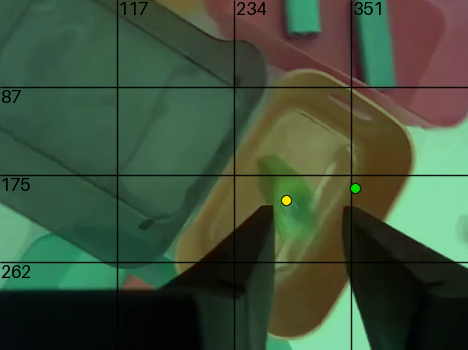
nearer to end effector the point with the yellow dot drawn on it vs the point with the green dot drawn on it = the point with the yellow dot drawn on it
